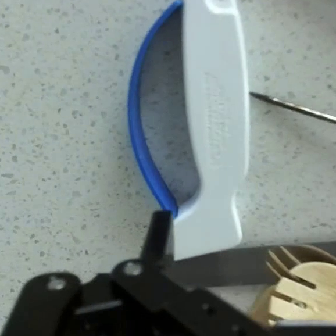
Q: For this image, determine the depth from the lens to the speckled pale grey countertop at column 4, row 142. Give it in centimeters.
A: Approx. 24.1 cm.
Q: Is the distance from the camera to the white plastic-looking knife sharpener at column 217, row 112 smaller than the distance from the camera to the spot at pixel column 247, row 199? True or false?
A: True.
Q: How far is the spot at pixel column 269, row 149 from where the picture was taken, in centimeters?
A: Approx. 22.6 cm.
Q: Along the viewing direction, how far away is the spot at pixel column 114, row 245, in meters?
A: Approx. 0.259 m.
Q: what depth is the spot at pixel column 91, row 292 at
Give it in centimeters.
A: Approx. 11.3 cm.
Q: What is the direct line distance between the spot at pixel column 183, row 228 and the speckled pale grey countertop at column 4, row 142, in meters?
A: Approx. 0.109 m.
